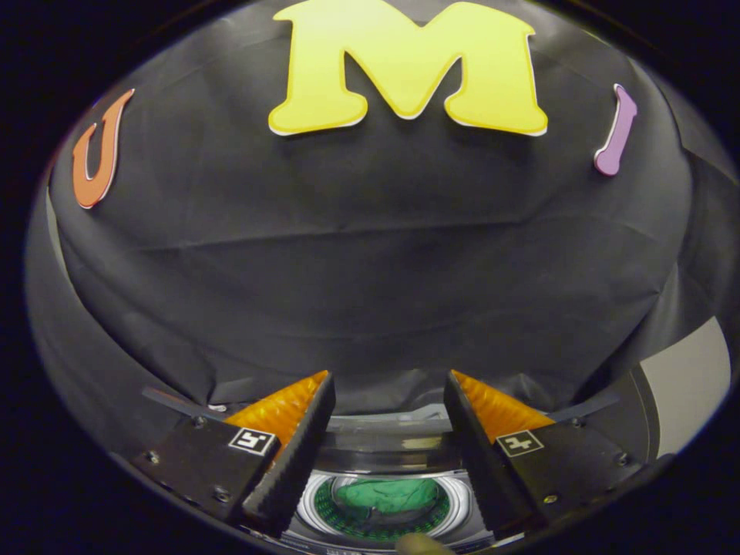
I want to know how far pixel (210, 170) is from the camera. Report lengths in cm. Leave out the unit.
26.6

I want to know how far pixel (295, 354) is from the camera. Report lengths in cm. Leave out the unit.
61.5

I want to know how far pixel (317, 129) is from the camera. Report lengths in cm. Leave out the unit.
24.6

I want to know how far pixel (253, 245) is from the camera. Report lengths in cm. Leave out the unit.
36.8

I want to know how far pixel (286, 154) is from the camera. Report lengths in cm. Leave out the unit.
27.0

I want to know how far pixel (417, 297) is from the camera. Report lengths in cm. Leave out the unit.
47.8

